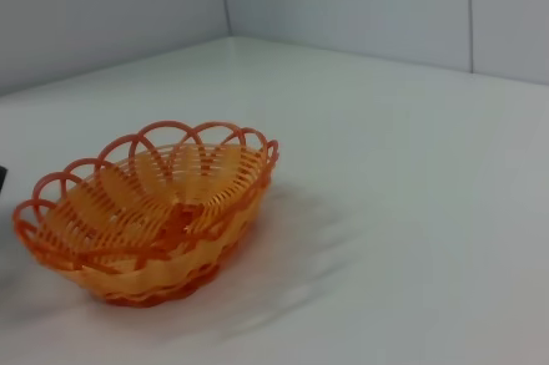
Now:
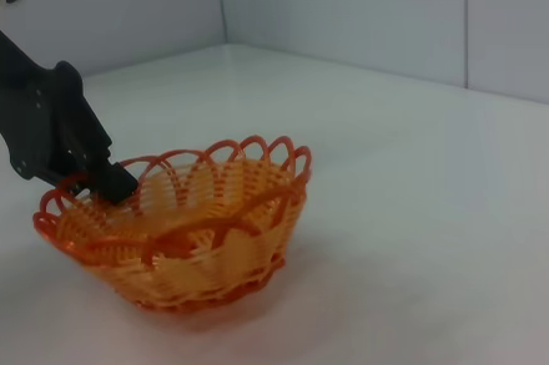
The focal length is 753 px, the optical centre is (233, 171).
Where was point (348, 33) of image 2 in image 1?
[352, 22]
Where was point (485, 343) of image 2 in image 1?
[499, 316]
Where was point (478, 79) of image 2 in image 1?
[483, 63]
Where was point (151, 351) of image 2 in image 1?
[171, 334]
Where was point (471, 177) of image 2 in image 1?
[478, 159]
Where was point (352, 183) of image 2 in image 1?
[361, 168]
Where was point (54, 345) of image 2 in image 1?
[75, 331]
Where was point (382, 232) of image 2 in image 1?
[393, 214]
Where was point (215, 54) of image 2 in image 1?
[219, 47]
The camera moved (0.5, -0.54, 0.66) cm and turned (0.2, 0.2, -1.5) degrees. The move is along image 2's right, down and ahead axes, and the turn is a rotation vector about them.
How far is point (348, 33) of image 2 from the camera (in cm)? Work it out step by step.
Same point in image 1: (352, 22)
Lens distortion: small
With the camera's turn undone = (352, 22) rotated by (-0.2, -0.2, 1.5) degrees = (353, 28)
Parallax in x = 353 − 348 = 5 px, too small to triangulate
Estimated depth ≈ 76.3 cm
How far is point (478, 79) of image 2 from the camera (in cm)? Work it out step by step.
Same point in image 1: (483, 63)
Lens distortion: small
With the camera's turn undone = (483, 63) rotated by (-0.2, -0.2, 1.5) degrees = (483, 72)
Parallax in y = 72 − 79 = -7 px, too small to triangulate
Estimated depth ≈ 63.7 cm
